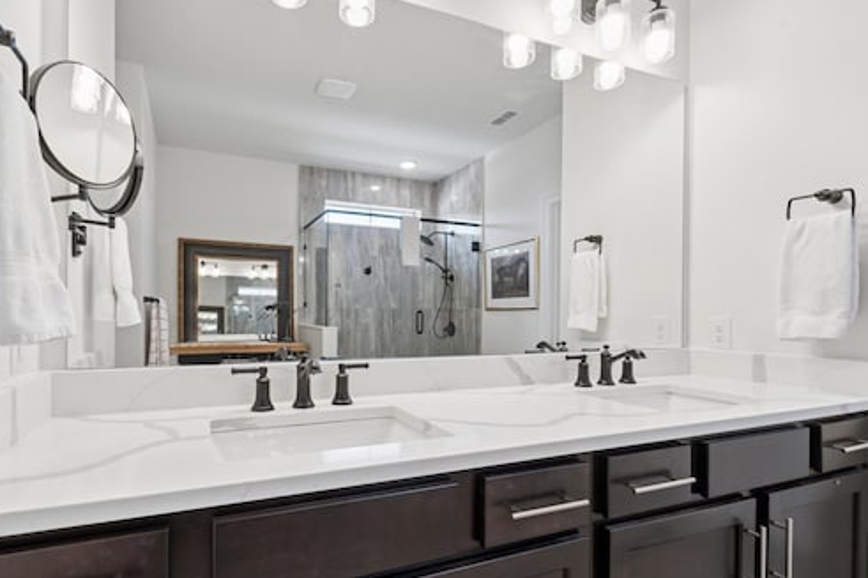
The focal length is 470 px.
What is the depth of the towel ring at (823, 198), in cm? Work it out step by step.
Edge pixels: (785, 206), (856, 202)
Real size ≈ 22.7 cm
Size in pixels = √((856 − 785)² + (206 − 202)²) = 71 px
Distance from the camera = focal length × real size ÷ size in pixels = 470 × 22.7 ÷ 71 = 150.3 cm
